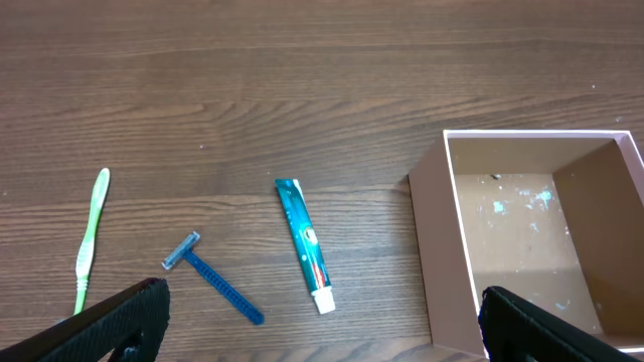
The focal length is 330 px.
**How much further along its pointing direction must the tool tip go to reach the level of the toothbrush near (86, 252) (metres)? Digits only.**
0.190

**The blue razor near (184, 252) sits on which side of the fingers, left or right?**
left

**Question for the scene: gripper goes 0.5 m ahead in its facing direction — is the blue razor near (184, 252) still beyond it? Answer yes or no.**
no

**What's the distance between the gripper's fingertips and the toothpaste tube near (307, 246) (metres)? Digits only.**
0.236

**Is the toothbrush near (86, 252) left or right of the robot hand?**
left

